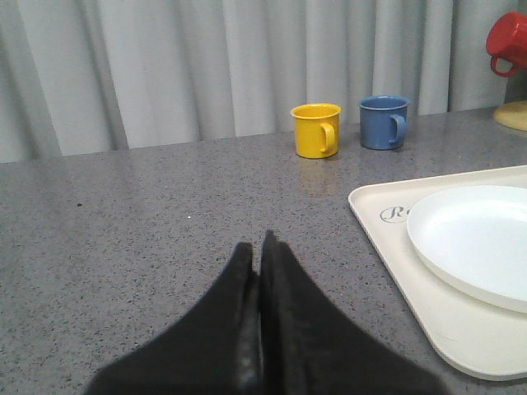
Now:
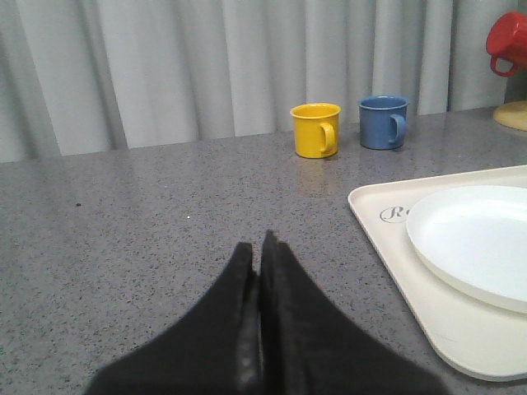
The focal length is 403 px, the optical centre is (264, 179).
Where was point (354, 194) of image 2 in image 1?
[354, 194]
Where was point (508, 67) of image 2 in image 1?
[508, 68]
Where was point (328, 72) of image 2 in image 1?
[328, 73]
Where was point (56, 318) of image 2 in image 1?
[57, 318]
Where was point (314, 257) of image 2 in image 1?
[315, 256]
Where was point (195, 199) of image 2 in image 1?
[196, 199]
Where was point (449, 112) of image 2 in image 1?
[449, 112]
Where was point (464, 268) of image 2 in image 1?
[464, 268]
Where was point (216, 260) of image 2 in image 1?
[217, 260]
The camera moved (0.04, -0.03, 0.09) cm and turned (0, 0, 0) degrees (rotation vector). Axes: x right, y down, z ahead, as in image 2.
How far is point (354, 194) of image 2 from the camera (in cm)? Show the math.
Match in image 1: (354, 194)
Lens distortion: small
Corrected for the turn = (354, 194) rotated by (0, 0, 0) degrees = (354, 194)
Disparity in x = 354 − 354 = 0 px, too small to triangulate
Depth by eye ≈ 47.6 cm
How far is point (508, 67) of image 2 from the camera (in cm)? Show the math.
Match in image 1: (508, 68)
Lens distortion: small
Corrected for the turn = (508, 68) rotated by (0, 0, 0) degrees = (508, 68)
Disparity in y = 68 − 67 = 1 px, too small to triangulate
Depth by eye ≈ 65.7 cm
